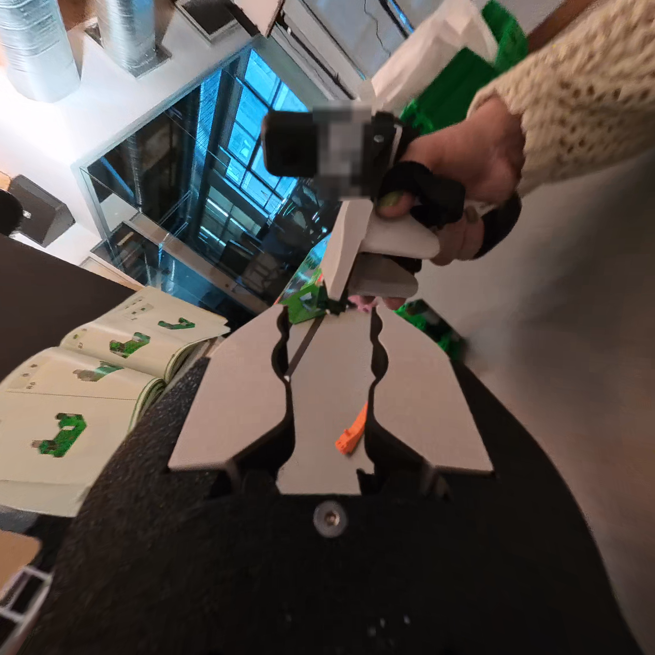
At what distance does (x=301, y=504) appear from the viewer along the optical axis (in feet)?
0.17

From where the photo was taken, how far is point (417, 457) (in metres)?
0.06

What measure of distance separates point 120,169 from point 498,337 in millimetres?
4431

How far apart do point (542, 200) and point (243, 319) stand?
13.857ft

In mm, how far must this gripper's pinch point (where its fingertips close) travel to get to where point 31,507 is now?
453

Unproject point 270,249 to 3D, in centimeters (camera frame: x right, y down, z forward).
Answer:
(-89.9, -121.9, 429.9)

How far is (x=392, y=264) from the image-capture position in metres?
0.19

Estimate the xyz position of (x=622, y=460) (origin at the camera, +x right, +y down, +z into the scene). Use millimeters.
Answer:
(138, 62, 128)

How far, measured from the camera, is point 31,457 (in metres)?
0.33

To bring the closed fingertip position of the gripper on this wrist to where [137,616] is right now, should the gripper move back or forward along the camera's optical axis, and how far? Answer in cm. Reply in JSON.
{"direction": "back", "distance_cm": 10.5}

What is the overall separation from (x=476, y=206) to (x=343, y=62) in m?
4.49

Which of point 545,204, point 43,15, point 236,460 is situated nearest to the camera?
point 236,460

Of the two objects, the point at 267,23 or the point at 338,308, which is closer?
the point at 338,308

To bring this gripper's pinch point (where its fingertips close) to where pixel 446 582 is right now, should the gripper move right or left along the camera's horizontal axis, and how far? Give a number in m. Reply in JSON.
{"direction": "right", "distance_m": 0.017}

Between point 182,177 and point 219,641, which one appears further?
point 182,177

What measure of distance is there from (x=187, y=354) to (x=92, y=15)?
387.2 centimetres

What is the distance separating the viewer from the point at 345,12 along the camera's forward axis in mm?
3139

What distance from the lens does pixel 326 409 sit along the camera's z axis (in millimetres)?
360

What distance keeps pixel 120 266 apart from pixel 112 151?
1.38 meters

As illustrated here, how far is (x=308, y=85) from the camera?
3.64 meters

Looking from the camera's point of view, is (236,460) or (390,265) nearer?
(236,460)

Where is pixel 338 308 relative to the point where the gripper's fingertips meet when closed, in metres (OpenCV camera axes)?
(0.005, -0.001, 0.003)

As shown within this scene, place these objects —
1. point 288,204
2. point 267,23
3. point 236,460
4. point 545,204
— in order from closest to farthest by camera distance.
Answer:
1. point 236,460
2. point 545,204
3. point 267,23
4. point 288,204

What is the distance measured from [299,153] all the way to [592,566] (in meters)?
0.25

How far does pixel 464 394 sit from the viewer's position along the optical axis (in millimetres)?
80

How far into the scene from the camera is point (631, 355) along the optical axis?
0.15 meters

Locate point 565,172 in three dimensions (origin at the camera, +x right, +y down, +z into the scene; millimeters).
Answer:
(186, -121, 214)
